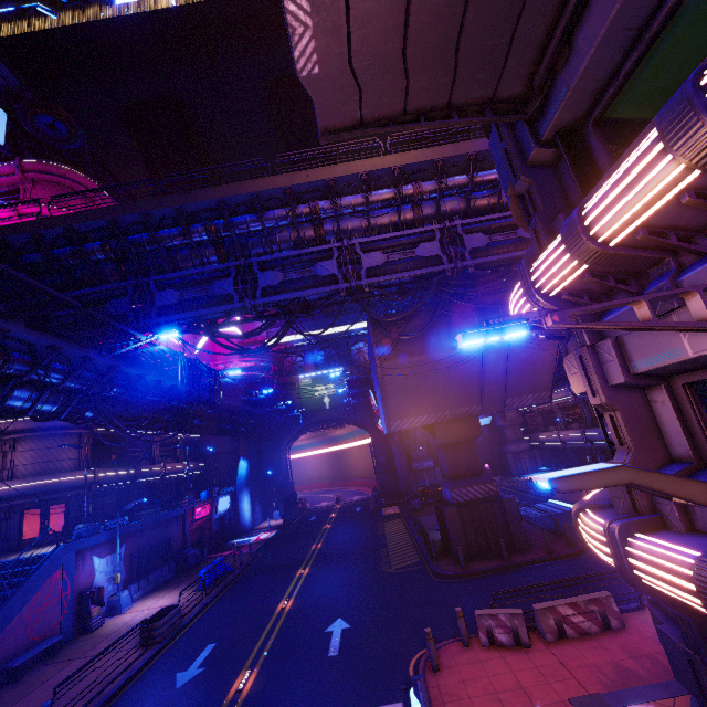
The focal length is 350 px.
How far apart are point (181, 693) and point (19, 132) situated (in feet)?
162

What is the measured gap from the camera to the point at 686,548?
181 inches

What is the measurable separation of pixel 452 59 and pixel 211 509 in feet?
129

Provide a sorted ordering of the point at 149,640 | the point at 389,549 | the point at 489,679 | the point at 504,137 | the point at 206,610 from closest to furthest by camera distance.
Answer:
the point at 504,137
the point at 489,679
the point at 149,640
the point at 206,610
the point at 389,549

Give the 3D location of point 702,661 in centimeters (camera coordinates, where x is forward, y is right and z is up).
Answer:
(502, 495, -437)

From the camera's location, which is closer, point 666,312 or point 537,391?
point 666,312

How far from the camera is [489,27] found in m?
5.56

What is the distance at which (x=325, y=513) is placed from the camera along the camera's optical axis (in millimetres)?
45031

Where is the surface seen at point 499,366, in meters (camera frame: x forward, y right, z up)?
(19.81, 8.20, -0.71)

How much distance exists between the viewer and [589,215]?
4836mm

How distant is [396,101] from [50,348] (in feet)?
45.3

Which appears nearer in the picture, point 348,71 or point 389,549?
point 348,71

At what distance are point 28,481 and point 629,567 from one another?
34168mm

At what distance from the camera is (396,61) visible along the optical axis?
584 centimetres

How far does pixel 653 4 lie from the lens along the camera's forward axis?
15.5ft

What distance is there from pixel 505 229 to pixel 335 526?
31133 millimetres

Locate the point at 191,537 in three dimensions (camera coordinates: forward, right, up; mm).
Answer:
(32938, -15079, -17138)

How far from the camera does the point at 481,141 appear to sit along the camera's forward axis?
16016 millimetres

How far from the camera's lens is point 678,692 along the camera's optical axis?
8.22 metres

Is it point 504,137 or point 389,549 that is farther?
point 389,549

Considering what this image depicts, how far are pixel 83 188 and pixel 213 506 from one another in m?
34.2

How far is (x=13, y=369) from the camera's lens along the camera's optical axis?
1200 centimetres

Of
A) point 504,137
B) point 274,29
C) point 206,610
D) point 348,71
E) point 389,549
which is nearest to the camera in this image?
point 348,71
